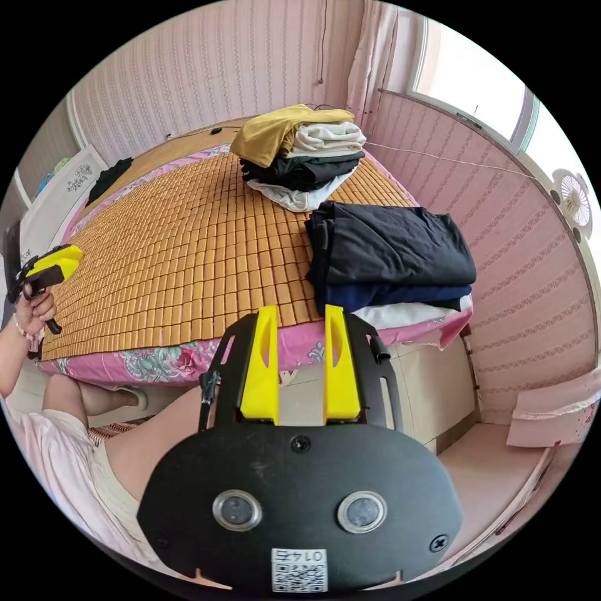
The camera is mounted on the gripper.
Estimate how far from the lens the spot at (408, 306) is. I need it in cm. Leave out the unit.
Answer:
25.2
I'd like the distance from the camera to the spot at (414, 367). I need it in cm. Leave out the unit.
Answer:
68.7
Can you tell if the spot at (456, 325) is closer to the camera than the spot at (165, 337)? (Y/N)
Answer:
N
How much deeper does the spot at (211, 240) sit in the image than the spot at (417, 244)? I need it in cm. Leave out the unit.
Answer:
9.1
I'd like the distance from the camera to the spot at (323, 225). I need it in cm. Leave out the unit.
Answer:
25.9
